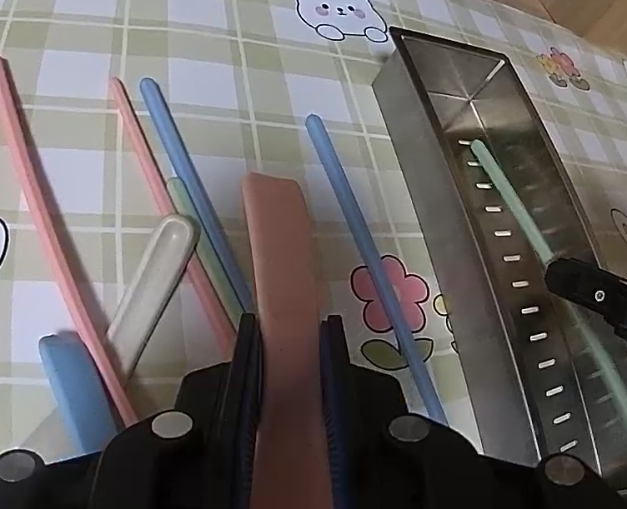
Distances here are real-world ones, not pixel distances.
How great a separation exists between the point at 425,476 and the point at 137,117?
201 mm

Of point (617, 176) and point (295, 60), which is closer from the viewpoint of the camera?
point (295, 60)

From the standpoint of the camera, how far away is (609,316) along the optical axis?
189 mm

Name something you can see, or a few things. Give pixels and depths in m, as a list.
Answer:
- cream spoon (158,268): 0.194 m
- brown-pink spoon (284,276): 0.126 m
- blue spoon (66,376): 0.148 m

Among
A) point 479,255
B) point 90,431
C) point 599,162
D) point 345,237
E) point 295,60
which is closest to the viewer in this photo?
point 90,431

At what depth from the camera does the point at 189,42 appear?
25.2 cm

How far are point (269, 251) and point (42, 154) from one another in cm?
12.8

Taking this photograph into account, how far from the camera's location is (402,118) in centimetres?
26.5

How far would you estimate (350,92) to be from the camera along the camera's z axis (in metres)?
0.28

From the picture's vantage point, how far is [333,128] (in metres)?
0.27

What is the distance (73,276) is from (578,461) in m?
0.17

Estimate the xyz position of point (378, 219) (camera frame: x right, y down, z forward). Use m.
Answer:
(0.032, -0.017, 0.250)

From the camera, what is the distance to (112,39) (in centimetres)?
23.3

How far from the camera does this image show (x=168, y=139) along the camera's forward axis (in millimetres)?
219

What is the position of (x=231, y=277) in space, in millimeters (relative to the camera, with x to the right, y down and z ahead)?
(-33, 10, 205)

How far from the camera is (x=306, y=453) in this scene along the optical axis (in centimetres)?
10.7

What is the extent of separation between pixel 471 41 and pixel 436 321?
0.838 feet

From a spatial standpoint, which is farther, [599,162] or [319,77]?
[599,162]
